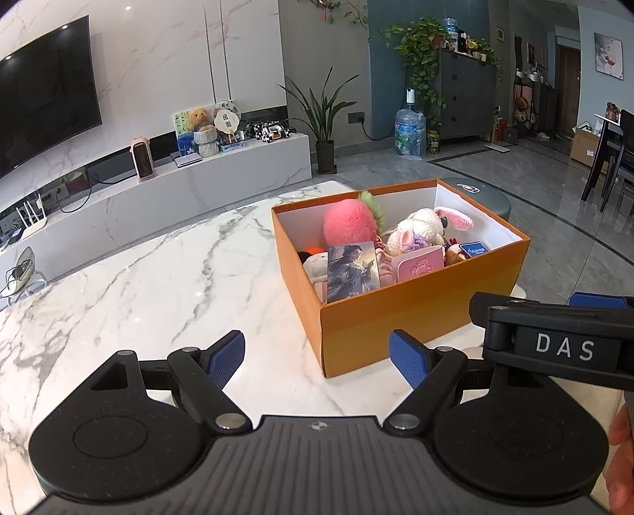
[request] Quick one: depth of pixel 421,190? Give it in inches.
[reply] 18.4 inches
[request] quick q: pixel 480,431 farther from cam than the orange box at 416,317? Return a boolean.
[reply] False
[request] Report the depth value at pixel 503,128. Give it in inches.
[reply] 111.0 inches
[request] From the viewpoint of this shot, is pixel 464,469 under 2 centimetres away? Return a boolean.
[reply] False
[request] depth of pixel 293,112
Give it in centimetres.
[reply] 185.2 centimetres
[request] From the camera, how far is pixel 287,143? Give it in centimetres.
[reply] 167.9 centimetres
